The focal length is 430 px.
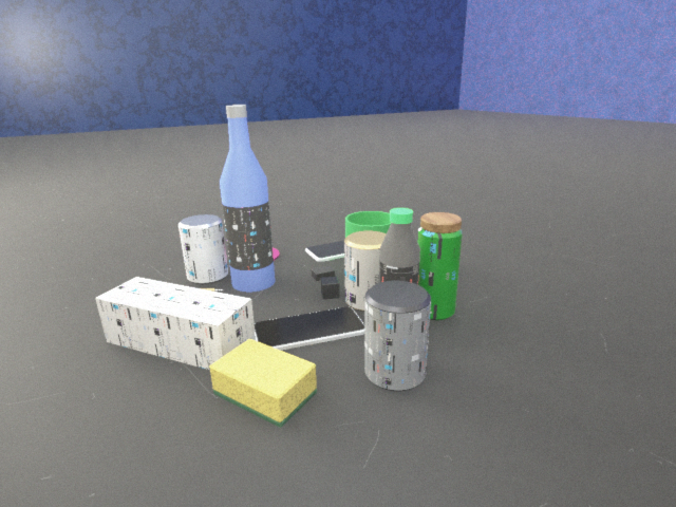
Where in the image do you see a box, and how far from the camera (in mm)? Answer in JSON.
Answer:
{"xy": [175, 320], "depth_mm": 532}

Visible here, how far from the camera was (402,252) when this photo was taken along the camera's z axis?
56.5cm

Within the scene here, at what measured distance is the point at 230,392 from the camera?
1.567ft

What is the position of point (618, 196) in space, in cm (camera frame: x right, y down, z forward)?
(82.6, -16.6, 127.1)

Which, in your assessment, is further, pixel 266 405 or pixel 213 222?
pixel 213 222

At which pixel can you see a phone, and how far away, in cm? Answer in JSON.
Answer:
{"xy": [308, 329], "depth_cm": 61.2}

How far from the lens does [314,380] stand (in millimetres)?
487

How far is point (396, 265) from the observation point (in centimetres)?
57.2

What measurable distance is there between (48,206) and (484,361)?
1320mm

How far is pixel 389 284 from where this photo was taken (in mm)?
508

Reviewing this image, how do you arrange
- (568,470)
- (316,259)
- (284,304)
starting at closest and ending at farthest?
(568,470) < (284,304) < (316,259)

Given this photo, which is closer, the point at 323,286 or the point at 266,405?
the point at 266,405

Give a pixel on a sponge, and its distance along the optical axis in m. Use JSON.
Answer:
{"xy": [264, 381], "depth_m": 0.457}

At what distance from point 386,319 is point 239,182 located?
34.5 centimetres

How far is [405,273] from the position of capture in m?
0.57

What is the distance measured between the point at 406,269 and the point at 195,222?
1.274 ft

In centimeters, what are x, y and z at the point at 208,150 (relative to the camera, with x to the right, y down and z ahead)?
(-68.9, -54.8, 229.9)

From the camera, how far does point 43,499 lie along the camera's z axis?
0.38 meters

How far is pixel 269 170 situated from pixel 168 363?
128.7 cm

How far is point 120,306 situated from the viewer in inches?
22.20

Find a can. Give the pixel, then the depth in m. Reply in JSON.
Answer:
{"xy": [204, 248], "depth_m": 0.745}
